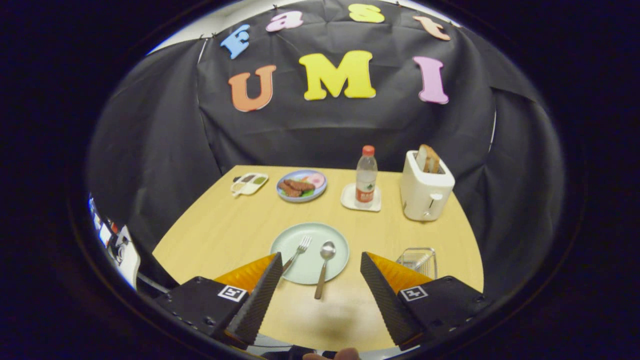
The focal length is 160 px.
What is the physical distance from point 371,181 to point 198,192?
1.103m

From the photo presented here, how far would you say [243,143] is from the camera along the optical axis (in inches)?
34.02

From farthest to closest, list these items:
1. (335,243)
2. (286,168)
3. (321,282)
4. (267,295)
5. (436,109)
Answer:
1. (286,168)
2. (436,109)
3. (335,243)
4. (321,282)
5. (267,295)

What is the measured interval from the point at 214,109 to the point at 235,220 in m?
0.782

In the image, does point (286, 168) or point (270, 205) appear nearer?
point (270, 205)

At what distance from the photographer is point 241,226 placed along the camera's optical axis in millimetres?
467

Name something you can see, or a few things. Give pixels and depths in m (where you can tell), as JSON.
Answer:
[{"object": "desk", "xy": [224, 224], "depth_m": 0.474}, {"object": "plate", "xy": [290, 240], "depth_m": 0.411}, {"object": "wire cutlery holder", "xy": [419, 260]}]

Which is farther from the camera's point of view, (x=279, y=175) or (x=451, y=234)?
(x=279, y=175)

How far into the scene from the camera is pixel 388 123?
2.151 feet

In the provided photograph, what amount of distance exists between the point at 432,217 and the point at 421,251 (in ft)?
0.452

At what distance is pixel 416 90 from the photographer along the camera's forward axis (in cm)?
51.4

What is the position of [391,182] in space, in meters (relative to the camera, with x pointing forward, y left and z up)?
(0.636, -0.281, 0.001)

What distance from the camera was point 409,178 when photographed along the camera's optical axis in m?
0.440

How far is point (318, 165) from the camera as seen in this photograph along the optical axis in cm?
86.9

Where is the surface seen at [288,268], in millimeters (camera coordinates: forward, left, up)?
(331, 87, -239)

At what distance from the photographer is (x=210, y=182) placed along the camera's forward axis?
94.2 cm

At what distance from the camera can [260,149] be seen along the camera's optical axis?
876mm

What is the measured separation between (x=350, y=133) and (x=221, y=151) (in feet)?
2.782
